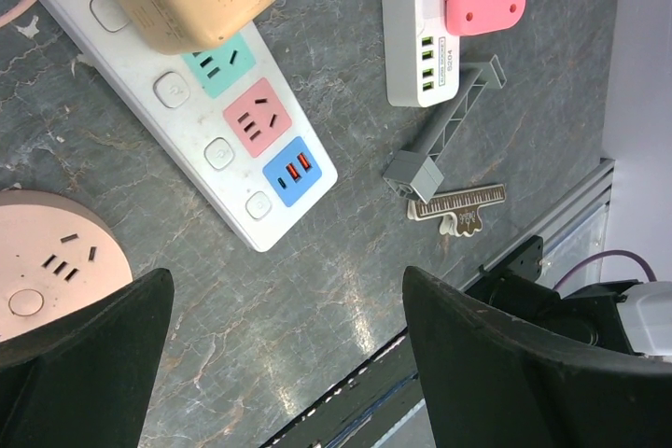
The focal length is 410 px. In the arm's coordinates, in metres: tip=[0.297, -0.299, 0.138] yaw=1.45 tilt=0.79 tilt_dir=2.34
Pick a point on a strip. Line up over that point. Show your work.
Strip: pixel (206, 121)
Where the gripper would land: (178, 204)
Offset right in the picture: about 0.010 m
Offset up in the picture: about 0.051 m
Picture right, in the arm's axes = (cos(yaw), sin(yaw)) = (cos(1.45), sin(1.45)) = (0.121, 0.993)
Picture up, in the arm's axes = (-sin(yaw), cos(yaw)) = (-0.993, 0.121)
Move = offset right * picture right + offset up * picture up = 0.010 * (0.121, 0.993) + 0.051 * (-0.993, 0.121) = (-0.049, 0.016) m
Target = tip + move = (0.297, -0.299) + (-0.049, 0.016) = (0.248, -0.283) m
Length of the move = sqrt((-0.049)^2 + 0.016^2) = 0.052 m
Lined up before the move (within 0.02 m)? 0.052 >= 0.02, so no
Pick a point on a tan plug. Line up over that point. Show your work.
Tan plug: pixel (188, 23)
Where the gripper would land: (178, 204)
Offset right in the picture: about -0.018 m (measured parallel to the ground, though from here the point appears right of the landing spot)
Offset up in the picture: about 0.089 m
Picture right, in the arm's axes = (cos(yaw), sin(yaw)) = (cos(1.45), sin(1.45)) = (0.121, 0.993)
Picture up, in the arm's axes = (-sin(yaw), cos(yaw)) = (-0.993, 0.121)
Move = offset right * picture right + offset up * picture up = -0.018 * (0.121, 0.993) + 0.089 * (-0.993, 0.121) = (-0.091, -0.007) m
Target = tip + move = (0.297, -0.299) + (-0.091, -0.007) = (0.206, -0.306) m
Length of the move = sqrt((-0.091)^2 + (-0.007)^2) = 0.091 m
Lined up before the move (within 0.02 m)? 0.091 >= 0.02, so no
